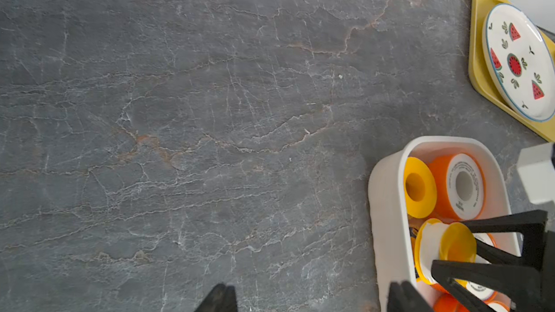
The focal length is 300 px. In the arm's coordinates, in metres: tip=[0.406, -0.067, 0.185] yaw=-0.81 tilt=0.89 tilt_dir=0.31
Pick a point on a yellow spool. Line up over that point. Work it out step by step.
Yellow spool: at (419, 184)
Spot straight below the gripper: (209, 253)
Gap right in the picture ≈ 0.201 m
Gap up in the picture ≈ 0.057 m
Picture right, in the arm's axes = (cos(yaw), sin(yaw)) = (cos(-0.81), sin(-0.81)) = (0.689, -0.724)
Picture up, in the arm's axes = (-sin(yaw), cos(yaw)) = (0.724, 0.689)
Move = gap right × picture right + gap up × picture up = 0.201 × (0.689, -0.724) + 0.057 × (0.724, 0.689) = (0.180, -0.106) m
Target = tip + move = (0.406, -0.067) + (0.180, -0.106) = (0.586, -0.173) m
Length of the move = √(0.180² + (-0.106)²) = 0.209 m
Already lined up (within 0.02 m)? 0.209 ≥ 0.02, so no
